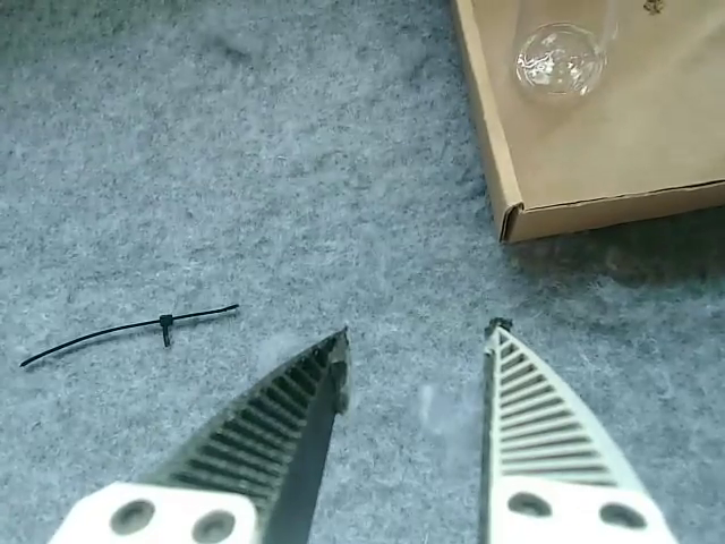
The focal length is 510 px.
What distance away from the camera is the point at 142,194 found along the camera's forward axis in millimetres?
247

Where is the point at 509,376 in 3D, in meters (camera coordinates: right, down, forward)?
(0.031, 0.022, 0.107)

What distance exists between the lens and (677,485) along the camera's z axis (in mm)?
177

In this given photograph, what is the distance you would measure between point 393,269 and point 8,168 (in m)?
0.212

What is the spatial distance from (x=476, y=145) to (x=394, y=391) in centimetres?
10.9

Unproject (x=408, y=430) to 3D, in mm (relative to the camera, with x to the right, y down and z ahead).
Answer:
(18, 61, 198)

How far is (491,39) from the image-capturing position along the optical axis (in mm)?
227

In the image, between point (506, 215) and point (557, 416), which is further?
point (506, 215)

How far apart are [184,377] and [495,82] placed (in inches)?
7.30

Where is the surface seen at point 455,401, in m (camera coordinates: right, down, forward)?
(0.036, 0.050, 0.197)

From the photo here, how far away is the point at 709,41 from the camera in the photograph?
0.680 ft

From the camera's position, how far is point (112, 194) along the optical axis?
250 millimetres

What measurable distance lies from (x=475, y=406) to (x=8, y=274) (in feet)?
0.753

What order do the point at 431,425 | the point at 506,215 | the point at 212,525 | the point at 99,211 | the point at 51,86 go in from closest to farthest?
the point at 212,525 < the point at 506,215 < the point at 431,425 < the point at 99,211 < the point at 51,86

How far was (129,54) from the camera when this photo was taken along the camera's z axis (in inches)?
10.55

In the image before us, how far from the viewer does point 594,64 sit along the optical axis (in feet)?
0.704

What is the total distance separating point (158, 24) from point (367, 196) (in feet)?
0.503

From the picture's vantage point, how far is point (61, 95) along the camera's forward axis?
27.1 cm

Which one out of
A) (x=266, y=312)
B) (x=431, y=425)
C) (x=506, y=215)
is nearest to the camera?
(x=506, y=215)

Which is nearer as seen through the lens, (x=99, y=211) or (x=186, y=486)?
(x=186, y=486)

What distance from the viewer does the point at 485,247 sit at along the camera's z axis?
8.18 inches

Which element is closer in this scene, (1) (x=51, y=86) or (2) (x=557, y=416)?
(2) (x=557, y=416)

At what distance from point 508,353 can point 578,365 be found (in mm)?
91
